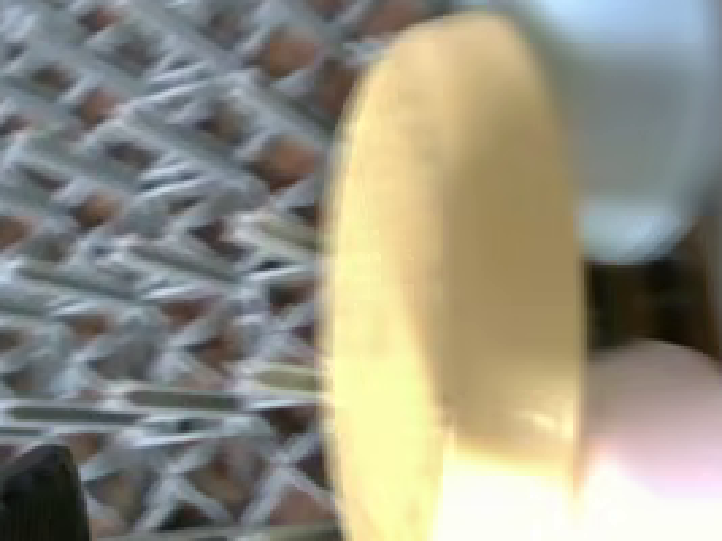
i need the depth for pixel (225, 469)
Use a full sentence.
In this image, the depth of pixel (225, 469) is roughly 38.6 centimeters.
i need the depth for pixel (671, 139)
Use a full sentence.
In this image, the depth of pixel (671, 139) is roughly 23.5 centimeters.
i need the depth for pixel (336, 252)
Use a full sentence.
In this image, the depth of pixel (336, 252) is roughly 31.2 centimeters.
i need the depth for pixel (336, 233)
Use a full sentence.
In this image, the depth of pixel (336, 233) is roughly 31.2 centimeters.
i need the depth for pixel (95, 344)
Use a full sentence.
In this image, the depth of pixel (95, 344) is roughly 42.2 centimeters.
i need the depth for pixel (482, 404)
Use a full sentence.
In this image, the depth of pixel (482, 404) is roughly 18.9 centimeters.
